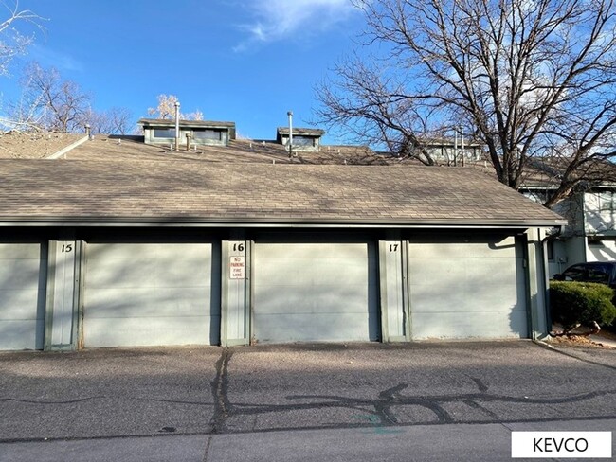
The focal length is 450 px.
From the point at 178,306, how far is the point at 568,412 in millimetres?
6410

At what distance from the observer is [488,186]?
35.4ft

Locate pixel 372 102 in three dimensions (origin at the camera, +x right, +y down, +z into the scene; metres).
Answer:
(2.47, -4.89, 17.09)

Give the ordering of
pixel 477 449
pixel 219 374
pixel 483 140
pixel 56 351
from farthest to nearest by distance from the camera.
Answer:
pixel 483 140
pixel 56 351
pixel 219 374
pixel 477 449

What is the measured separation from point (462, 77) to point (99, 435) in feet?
50.7

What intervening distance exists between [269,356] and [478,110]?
12162 millimetres

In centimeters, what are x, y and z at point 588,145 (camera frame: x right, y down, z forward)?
(908, -277, 1450)

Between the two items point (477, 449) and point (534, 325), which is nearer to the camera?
point (477, 449)

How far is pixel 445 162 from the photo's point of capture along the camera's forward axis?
19266 mm

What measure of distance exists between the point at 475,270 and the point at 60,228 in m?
8.04

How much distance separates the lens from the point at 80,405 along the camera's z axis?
5230mm

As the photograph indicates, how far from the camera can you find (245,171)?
11.3 m

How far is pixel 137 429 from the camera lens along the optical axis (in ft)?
14.9

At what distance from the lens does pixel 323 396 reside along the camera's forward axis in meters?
5.54

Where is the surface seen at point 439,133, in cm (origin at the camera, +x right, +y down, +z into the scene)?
(498, -372, 1702)

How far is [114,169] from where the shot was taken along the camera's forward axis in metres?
10.7

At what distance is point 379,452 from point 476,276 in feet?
19.7

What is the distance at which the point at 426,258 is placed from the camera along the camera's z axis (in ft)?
29.9

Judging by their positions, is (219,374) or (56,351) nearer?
(219,374)

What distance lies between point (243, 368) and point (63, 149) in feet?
49.5

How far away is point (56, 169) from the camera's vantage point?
1048cm

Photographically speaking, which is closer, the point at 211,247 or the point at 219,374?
the point at 219,374

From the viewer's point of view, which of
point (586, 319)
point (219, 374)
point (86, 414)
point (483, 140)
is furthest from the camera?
point (483, 140)
